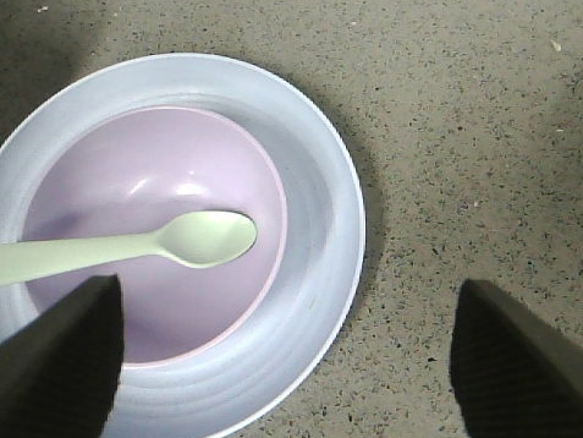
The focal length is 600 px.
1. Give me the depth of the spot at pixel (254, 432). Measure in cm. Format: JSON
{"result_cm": 32.3}
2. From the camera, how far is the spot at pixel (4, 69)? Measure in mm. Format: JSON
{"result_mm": 417}
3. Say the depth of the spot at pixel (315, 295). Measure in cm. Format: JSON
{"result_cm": 33.1}
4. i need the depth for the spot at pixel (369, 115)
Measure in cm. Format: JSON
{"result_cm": 37.9}
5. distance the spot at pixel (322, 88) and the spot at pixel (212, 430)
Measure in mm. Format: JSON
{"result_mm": 213}
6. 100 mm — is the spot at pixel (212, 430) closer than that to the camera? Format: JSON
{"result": false}
